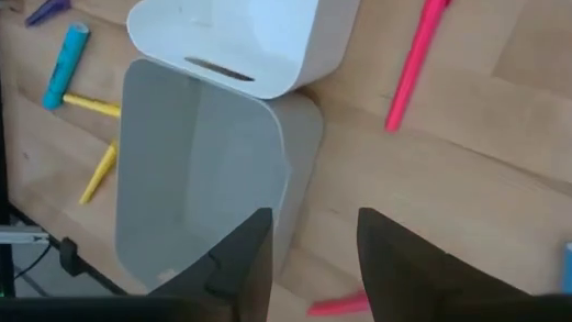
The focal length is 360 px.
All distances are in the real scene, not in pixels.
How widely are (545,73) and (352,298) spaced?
0.217 m

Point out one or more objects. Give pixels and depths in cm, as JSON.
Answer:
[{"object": "red marker", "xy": [426, 44], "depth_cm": 22.9}]

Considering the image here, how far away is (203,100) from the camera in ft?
1.093

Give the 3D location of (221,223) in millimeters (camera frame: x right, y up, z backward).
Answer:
(-65, -63, -358)

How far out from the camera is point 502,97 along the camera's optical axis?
0.722ft

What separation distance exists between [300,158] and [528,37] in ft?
0.510

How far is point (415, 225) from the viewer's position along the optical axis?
26.5 centimetres

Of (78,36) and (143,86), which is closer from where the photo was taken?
(143,86)

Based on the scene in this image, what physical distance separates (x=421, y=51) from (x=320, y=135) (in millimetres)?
92

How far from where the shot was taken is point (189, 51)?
26.5 cm

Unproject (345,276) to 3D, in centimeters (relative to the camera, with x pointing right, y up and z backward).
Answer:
(5.1, -9.9, -30.5)

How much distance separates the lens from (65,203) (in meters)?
0.498

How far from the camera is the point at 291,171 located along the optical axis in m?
0.240

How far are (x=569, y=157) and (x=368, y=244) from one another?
18.8 centimetres

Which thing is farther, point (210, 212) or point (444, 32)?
point (210, 212)

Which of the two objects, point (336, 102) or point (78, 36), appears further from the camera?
point (78, 36)

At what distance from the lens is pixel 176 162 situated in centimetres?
34.1

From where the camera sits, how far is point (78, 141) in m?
0.446
